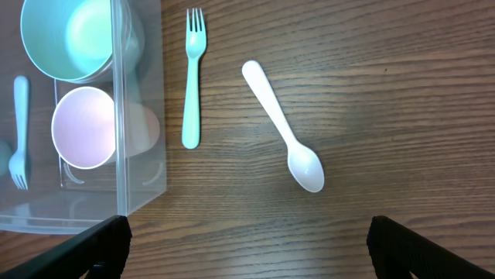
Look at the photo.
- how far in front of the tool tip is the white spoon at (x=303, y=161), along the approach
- 16.2cm
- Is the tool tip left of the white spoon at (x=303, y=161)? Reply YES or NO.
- YES
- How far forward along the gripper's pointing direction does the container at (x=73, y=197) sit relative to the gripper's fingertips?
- 19.4cm
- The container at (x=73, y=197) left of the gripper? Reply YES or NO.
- YES
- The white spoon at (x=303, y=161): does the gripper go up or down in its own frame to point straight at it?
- down
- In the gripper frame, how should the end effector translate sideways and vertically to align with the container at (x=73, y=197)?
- left 22.9cm and down 13.6cm
